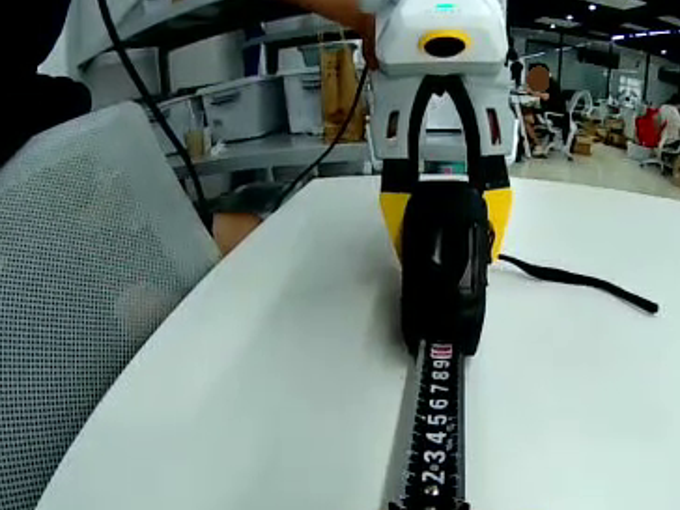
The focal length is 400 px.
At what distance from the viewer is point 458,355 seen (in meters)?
0.18

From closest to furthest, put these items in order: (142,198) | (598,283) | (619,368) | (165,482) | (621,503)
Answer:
1. (621,503)
2. (165,482)
3. (619,368)
4. (598,283)
5. (142,198)

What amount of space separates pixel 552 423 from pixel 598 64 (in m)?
6.44

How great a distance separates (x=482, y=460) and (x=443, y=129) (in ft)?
3.76

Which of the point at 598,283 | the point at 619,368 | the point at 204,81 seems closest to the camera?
the point at 619,368

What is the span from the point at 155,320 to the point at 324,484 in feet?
0.74

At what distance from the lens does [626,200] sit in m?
0.44

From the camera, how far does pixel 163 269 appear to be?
1.078 feet

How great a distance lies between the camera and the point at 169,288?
0.33 m

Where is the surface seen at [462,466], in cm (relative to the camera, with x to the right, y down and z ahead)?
(4.1, 7.5, 12.1)

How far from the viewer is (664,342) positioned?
0.19 meters

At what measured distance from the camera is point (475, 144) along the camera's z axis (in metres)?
0.24

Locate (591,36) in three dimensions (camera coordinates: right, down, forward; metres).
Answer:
(3.381, -3.544, 4.427)

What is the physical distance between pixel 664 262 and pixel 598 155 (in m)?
5.03

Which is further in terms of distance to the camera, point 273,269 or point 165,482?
point 273,269

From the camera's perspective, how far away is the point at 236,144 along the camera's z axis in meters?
1.39

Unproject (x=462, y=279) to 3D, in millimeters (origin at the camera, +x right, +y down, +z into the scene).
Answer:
(59, 11, 184)

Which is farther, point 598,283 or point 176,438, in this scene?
point 598,283

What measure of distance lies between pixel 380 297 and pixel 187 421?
151 mm

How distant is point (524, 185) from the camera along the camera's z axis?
50.1 centimetres

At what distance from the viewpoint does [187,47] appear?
2049 mm

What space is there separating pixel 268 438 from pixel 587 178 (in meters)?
3.95

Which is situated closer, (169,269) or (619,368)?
(619,368)
